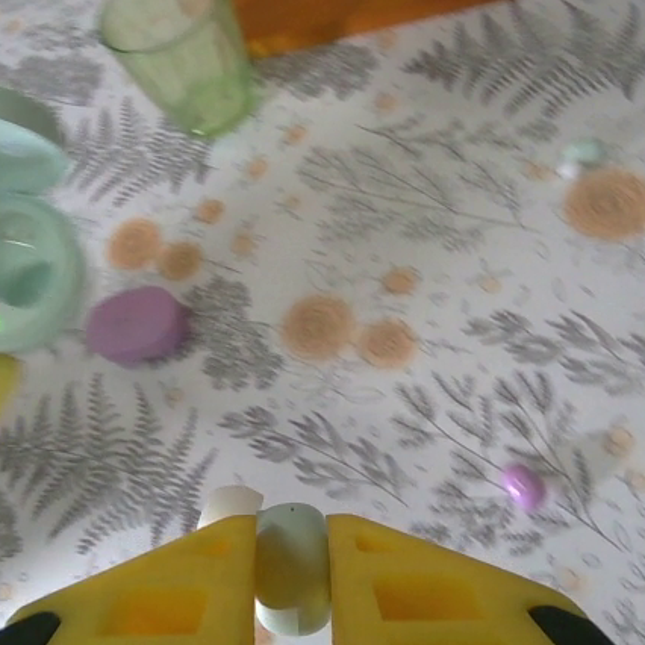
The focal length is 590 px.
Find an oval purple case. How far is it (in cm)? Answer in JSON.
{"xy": [137, 326], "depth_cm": 34.4}
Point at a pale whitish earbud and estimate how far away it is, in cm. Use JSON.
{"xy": [292, 571], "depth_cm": 9.3}
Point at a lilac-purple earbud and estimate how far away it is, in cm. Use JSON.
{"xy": [523, 485], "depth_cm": 26.4}
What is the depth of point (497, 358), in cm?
30.4
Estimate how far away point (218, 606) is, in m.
0.065
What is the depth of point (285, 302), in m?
0.352
